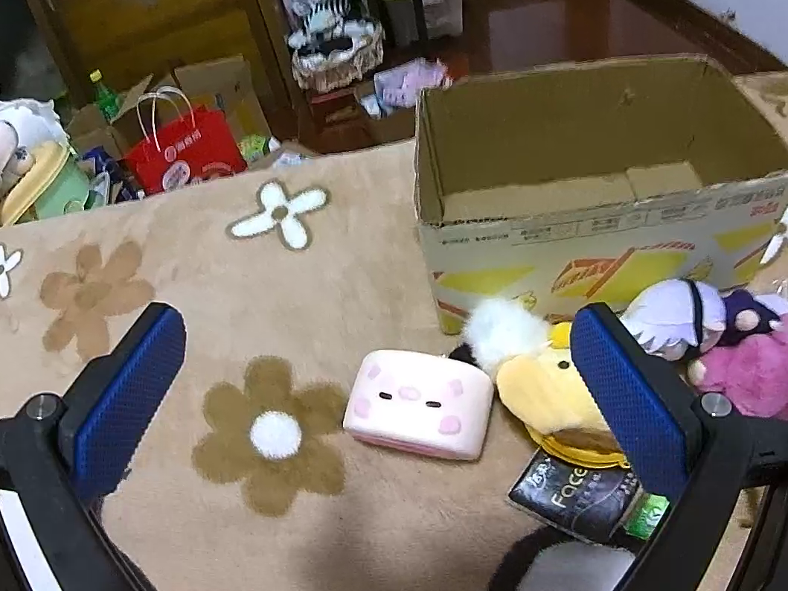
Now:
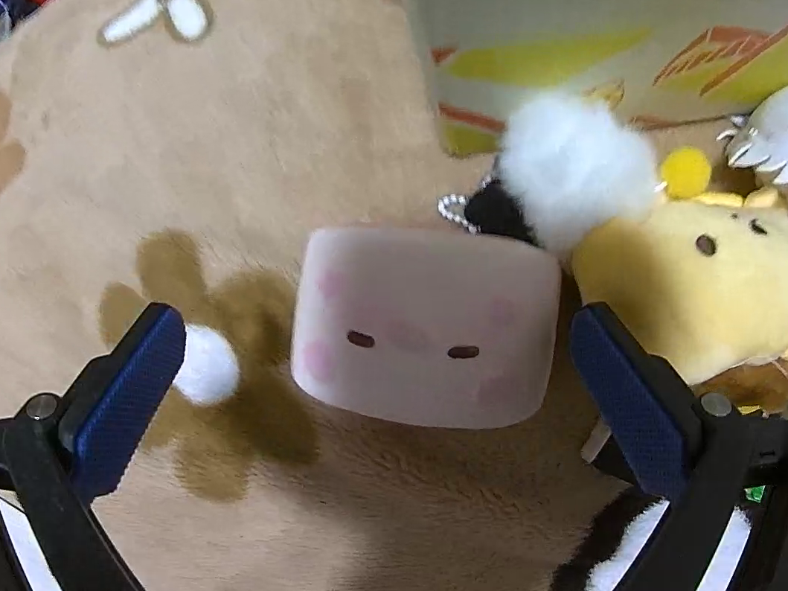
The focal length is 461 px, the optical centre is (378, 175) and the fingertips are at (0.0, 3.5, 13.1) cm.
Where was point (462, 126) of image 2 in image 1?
[448, 313]
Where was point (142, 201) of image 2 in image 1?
[252, 336]
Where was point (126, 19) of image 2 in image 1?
[249, 224]
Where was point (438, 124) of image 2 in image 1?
[439, 318]
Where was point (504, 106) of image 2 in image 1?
[469, 305]
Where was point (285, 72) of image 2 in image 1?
[354, 278]
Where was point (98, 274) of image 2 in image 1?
[210, 374]
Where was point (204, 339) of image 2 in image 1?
[281, 419]
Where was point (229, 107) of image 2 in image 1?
[317, 292]
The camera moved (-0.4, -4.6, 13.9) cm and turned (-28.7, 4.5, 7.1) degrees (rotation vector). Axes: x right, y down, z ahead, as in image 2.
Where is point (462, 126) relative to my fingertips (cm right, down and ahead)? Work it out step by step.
In image 1: (448, 313)
Lens distortion: too large to triangulate
Depth ~ 14.7 cm
Right of the camera = (x - centre x) * depth / focal length = (462 - 378) * 14.7 / 461 = 2.7 cm
Down from the camera = (y - centre y) * depth / focal length = (126 - 175) * 14.7 / 461 = -1.6 cm
From the fingertips = (right, down, depth) - fingertips = (2.7, -1.6, 14.7) - (0.0, 3.5, 13.1) = (2.7, -5.1, 1.6) cm
Between the fingers? no
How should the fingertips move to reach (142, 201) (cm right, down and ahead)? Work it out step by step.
In image 1: (252, 336)
Lens distortion: too large to triangulate
Depth ~ 19.6 cm
Right of the camera ~ -11.1 cm
Down from the camera ~ 1.2 cm
From the fingertips = (right, down, depth) - fingertips = (-11.1, 1.2, 19.6) - (0.0, 3.5, 13.1) = (-11.1, -2.3, 6.5) cm
Between the fingers? no
